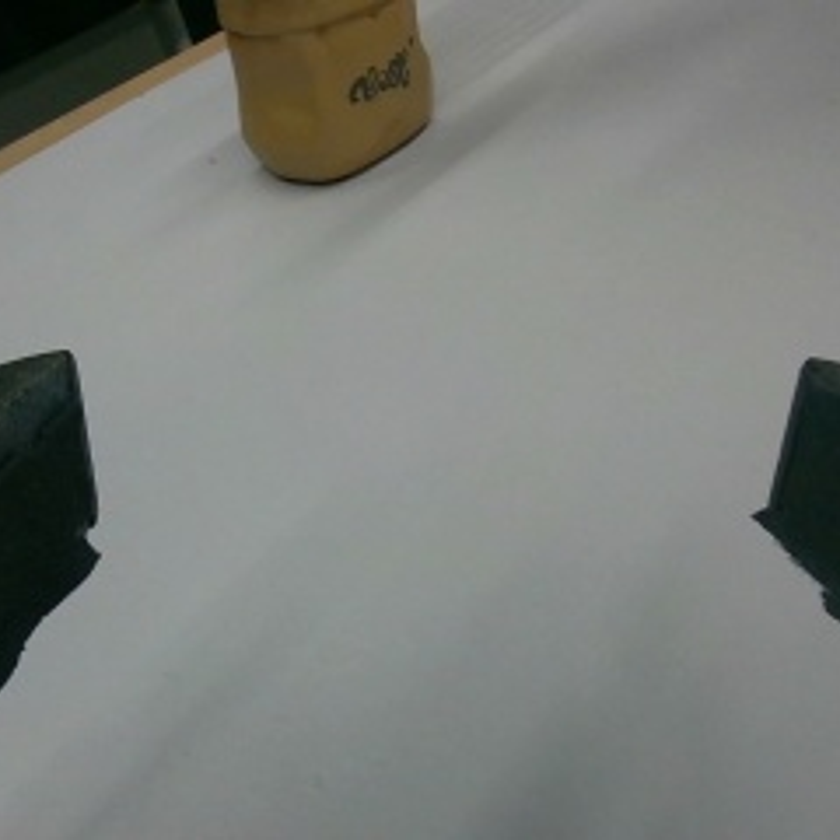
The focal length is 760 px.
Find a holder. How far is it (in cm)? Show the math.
Pixel: (330, 85)
Edges: (239, 92), (432, 92)
Apparent size = 432 - 239 = 193 px
Actual size ≈ 8.0 cm
Distance = focal length * actual size / apparent size = 760 * 8.0 / 193 = 31.5 cm
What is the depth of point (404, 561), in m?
0.176
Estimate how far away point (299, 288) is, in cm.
26.6
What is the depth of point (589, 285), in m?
0.233
